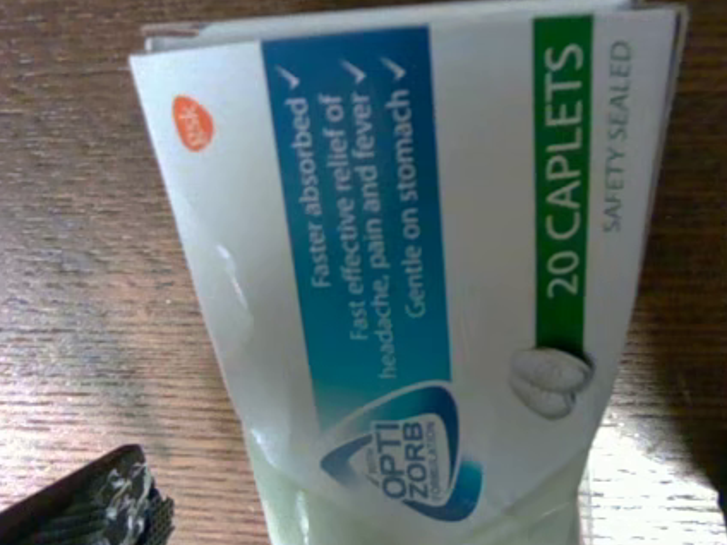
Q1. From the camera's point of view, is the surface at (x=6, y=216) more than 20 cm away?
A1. No.

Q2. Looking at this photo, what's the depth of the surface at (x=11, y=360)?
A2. 10.9 cm.

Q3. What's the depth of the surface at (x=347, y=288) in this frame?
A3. 5.4 cm.

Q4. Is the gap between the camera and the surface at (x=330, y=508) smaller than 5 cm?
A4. No.

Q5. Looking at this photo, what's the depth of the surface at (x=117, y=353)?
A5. 10.4 cm.

